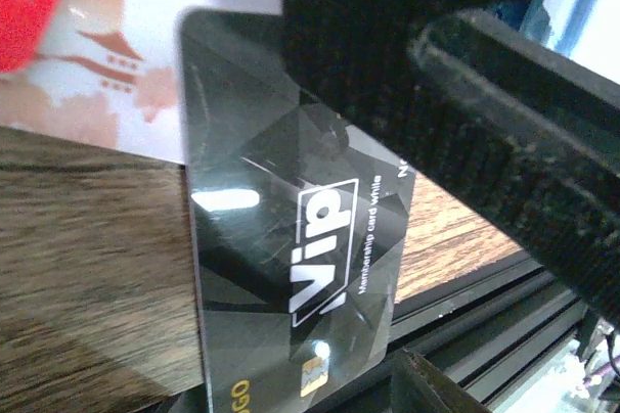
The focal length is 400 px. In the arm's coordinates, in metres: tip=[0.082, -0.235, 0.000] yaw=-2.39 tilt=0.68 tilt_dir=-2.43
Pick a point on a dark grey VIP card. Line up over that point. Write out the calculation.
Dark grey VIP card: at (301, 199)
Spot straight below the gripper: (302, 377)
Error right in the image: about -0.002 m
Error up in the image: about 0.047 m
Image right, in the arm's axes = (cos(yaw), sin(yaw)) = (cos(-2.39), sin(-2.39)) = (-0.731, -0.683)
Image up, in the arm's axes = (-sin(yaw), cos(yaw)) = (0.683, -0.731)
Move = error right * image right + error up * image up = -0.002 * (-0.731, -0.683) + 0.047 * (0.683, -0.731) = (0.034, -0.033) m
Target = tip + move = (0.082, -0.235) + (0.034, -0.033) = (0.116, -0.268) m
Distance to move = sqrt(0.034^2 + (-0.033)^2) = 0.047 m
Lined up to begin with (within 0.02 m)? 0.047 >= 0.02, so no
